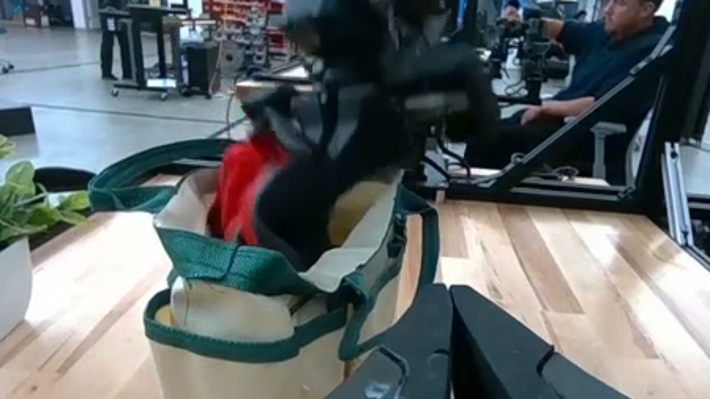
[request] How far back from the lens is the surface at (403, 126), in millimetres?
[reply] 326 mm
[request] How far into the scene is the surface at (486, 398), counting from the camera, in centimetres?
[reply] 7.1 cm
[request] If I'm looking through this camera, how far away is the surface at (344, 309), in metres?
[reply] 0.250 m
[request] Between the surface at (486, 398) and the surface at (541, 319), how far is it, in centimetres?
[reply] 41.5 cm
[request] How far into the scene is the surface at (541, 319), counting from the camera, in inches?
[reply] 17.6 in
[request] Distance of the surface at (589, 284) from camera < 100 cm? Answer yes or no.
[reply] yes
